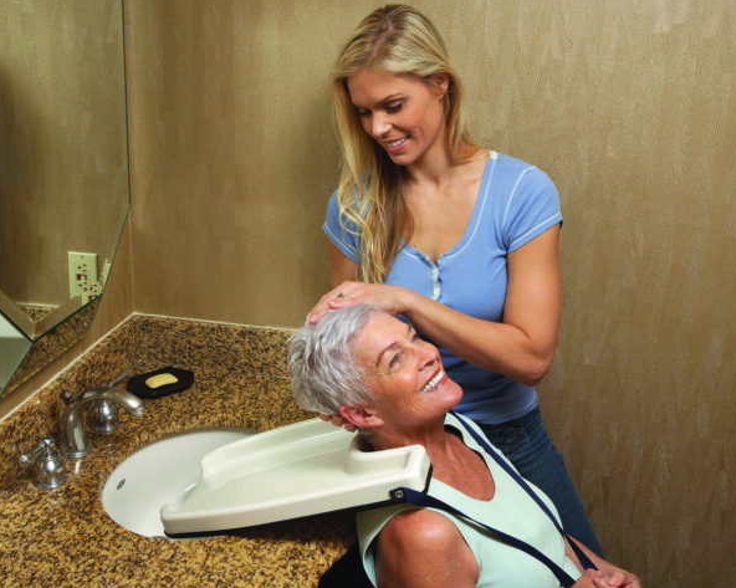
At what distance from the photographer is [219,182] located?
6.00 feet

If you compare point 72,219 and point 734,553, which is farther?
point 734,553

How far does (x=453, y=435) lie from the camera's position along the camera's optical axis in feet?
4.64

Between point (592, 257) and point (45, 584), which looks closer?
point (45, 584)

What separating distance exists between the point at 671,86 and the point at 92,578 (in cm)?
171

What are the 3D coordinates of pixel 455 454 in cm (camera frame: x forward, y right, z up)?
(135, 19, -35)

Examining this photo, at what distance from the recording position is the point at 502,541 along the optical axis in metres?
1.16

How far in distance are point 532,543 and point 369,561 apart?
321 mm

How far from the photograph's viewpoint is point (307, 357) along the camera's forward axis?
3.98ft

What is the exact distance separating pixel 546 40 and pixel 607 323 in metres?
0.80

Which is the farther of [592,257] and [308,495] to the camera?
[592,257]

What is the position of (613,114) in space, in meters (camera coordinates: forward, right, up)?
(1.63, 0.65, 0.47)

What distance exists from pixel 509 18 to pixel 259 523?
1.35 meters

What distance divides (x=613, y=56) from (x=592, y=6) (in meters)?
0.14

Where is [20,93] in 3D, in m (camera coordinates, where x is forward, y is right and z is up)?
(1.25, -0.70, 0.40)

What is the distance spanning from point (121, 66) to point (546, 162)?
1.20 m

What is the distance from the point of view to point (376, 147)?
5.25 feet

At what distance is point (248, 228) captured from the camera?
186 cm

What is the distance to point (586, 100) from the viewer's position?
163 centimetres

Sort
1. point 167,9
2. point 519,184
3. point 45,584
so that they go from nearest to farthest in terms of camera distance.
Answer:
point 45,584, point 519,184, point 167,9

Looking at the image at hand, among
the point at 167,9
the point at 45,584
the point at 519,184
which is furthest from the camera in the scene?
the point at 167,9

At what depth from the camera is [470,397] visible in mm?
1563

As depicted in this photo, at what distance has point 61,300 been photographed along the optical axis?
1.46 metres
